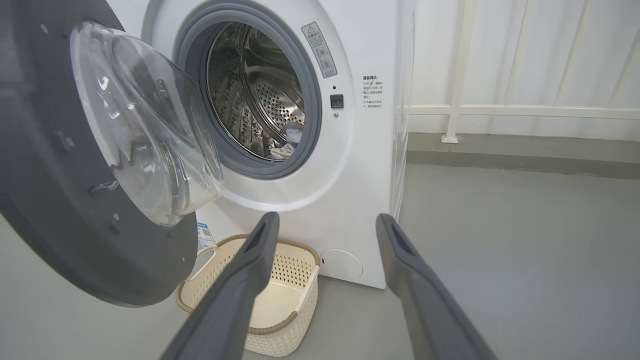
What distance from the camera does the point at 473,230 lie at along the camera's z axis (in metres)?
0.74

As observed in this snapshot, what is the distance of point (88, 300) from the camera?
2.139 ft

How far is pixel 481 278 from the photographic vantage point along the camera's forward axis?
1.924 ft

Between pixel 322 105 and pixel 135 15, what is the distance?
1.242ft

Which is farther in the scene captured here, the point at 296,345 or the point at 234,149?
the point at 234,149

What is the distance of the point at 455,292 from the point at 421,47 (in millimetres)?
922

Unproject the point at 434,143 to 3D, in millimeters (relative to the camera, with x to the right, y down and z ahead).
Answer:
(528, -172, 1140)

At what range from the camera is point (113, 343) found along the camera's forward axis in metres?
0.54

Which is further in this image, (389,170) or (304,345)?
(304,345)

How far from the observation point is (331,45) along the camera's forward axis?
14.26 inches

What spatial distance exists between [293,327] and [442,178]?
87.3 cm

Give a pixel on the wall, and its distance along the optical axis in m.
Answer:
[550,50], 0.893 m

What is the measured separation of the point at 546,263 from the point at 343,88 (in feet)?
2.22

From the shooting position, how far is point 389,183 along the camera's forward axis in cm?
42.4

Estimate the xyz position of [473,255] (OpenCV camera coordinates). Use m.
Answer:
(0.410, 0.199, 0.654)

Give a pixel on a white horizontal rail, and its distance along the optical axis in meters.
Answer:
(525, 111), 0.990 meters

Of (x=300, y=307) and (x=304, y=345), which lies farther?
(x=304, y=345)

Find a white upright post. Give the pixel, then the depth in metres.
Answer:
[462, 70], 0.959 metres

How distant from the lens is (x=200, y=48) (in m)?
0.47

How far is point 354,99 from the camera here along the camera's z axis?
0.38 m
